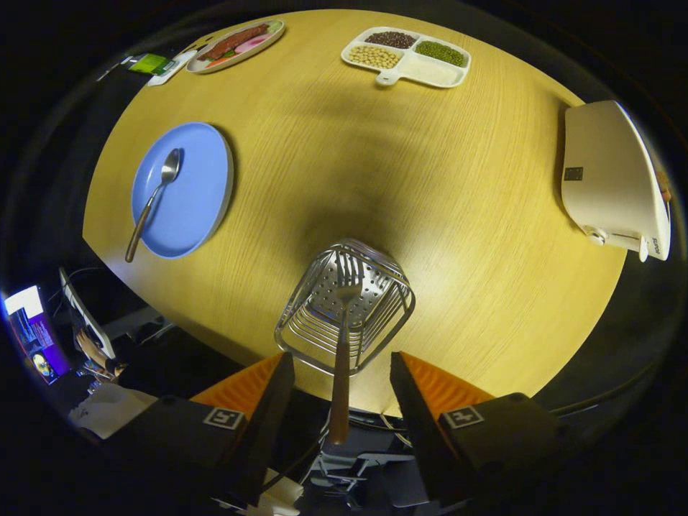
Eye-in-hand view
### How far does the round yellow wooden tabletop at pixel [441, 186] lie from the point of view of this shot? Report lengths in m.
0.216 m

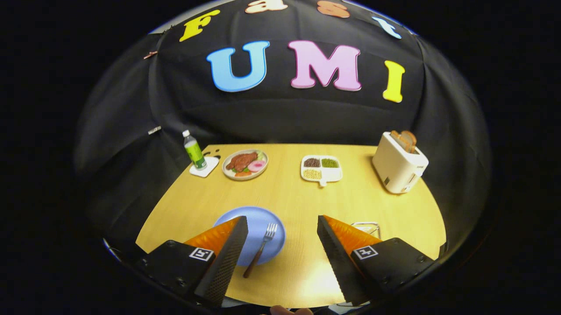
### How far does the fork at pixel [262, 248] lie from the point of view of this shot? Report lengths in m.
0.293 m

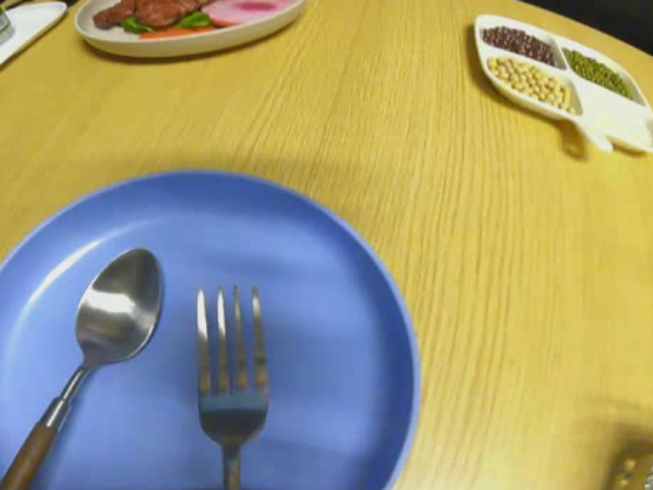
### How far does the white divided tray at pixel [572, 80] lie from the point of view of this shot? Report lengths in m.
0.318 m

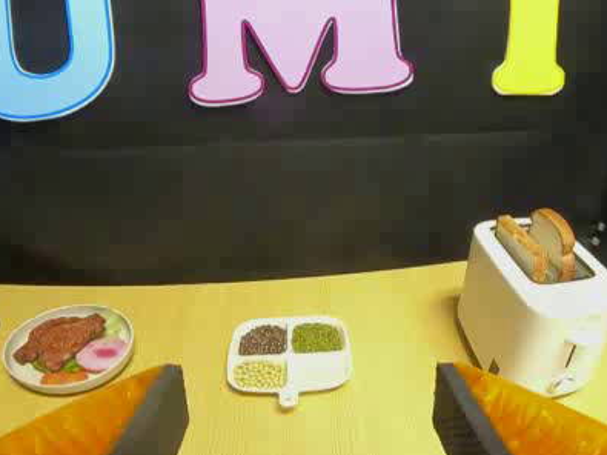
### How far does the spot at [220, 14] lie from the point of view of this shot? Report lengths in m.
0.690 m

